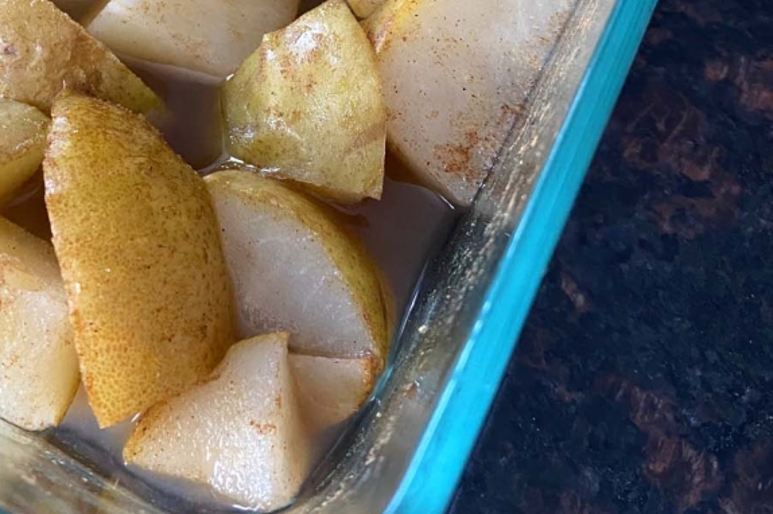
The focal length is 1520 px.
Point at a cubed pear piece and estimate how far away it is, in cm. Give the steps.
Pixel: (135, 257)
Edge pixels: (98, 101), (166, 398)
Size in pixels = √((166 - 98)² + (398 - 101)²) = 305 px
True size ≈ 4.0 cm
Distance from the camera = focal length × true size / size in pixels = 1520 × 4.0 / 305 = 19.9 cm
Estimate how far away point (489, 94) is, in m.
0.22
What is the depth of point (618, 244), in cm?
24.9
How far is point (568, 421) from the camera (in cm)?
23.4
